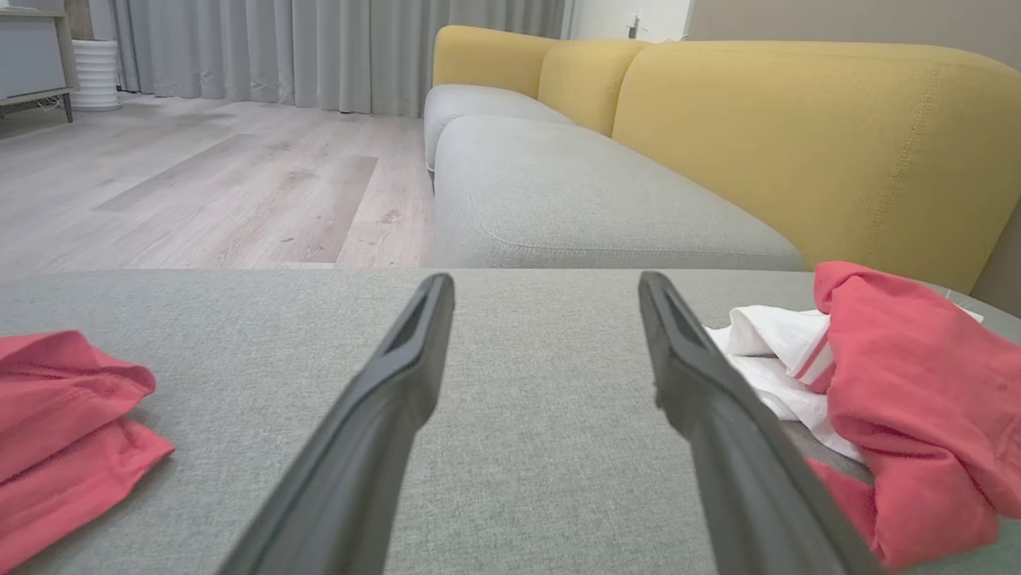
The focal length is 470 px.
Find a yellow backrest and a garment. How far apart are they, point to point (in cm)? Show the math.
Yellow backrest: pixel (865, 141), depth ≈ 70.9 cm
Garment: pixel (41, 456), depth ≈ 17.0 cm
Offset across the image ≈ 73.2 cm
Depth offset = 70.9 - 17.0 = 53.9 cm
Distance = √(offset across the image² + depth offset²) = √(73.2² + 53.9²) = 90.9 cm
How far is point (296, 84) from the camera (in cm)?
321.4
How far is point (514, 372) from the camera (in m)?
0.284
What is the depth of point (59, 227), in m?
1.154
